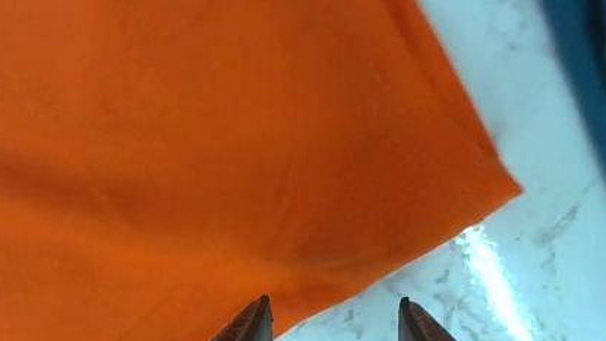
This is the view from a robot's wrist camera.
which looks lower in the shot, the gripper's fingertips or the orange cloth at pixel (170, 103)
the gripper's fingertips
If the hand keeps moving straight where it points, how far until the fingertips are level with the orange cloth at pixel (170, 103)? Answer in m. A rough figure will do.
0.06 meters
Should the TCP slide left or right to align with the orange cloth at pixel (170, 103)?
left
